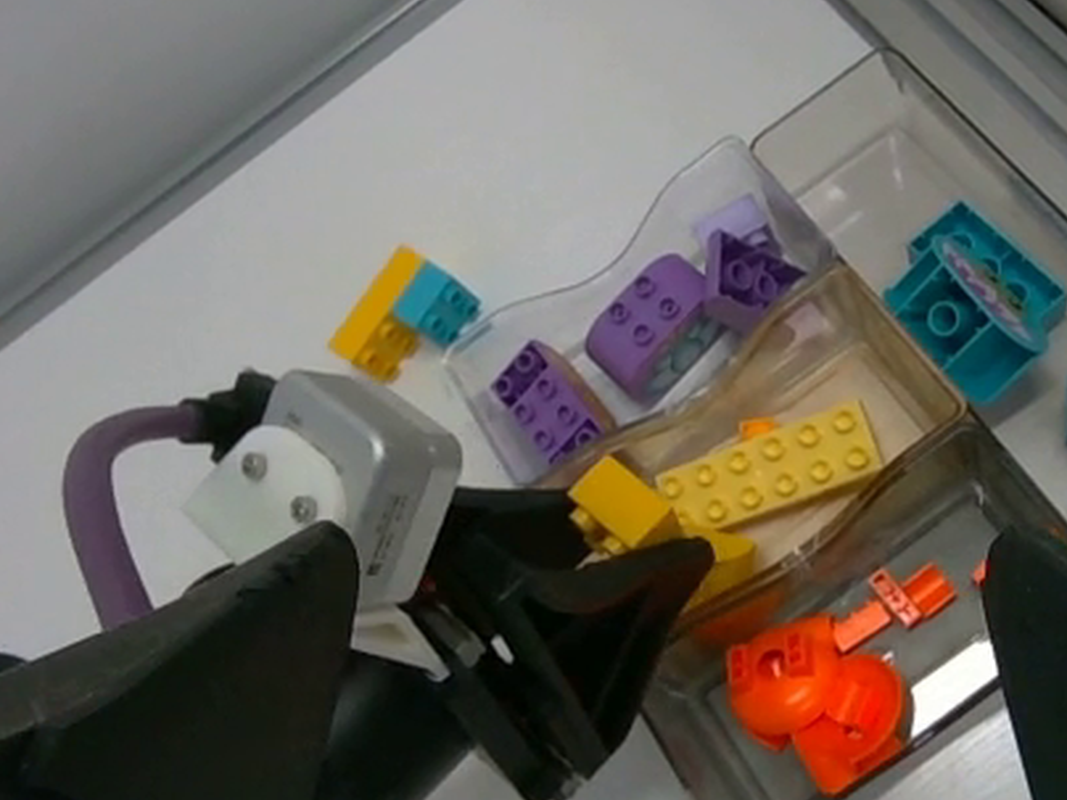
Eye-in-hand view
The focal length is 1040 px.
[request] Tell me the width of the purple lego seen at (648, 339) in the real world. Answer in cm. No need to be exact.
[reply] Close to 6 centimeters.
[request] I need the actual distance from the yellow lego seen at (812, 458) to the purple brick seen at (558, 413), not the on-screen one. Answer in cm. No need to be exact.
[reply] My estimate is 11 centimeters.
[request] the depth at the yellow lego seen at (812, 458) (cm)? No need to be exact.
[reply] The yellow lego seen at (812, 458) sits about 43 centimeters away.
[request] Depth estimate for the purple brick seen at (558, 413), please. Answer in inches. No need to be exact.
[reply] 18 inches.
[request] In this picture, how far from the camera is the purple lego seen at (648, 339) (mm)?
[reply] Approximately 443 millimeters.
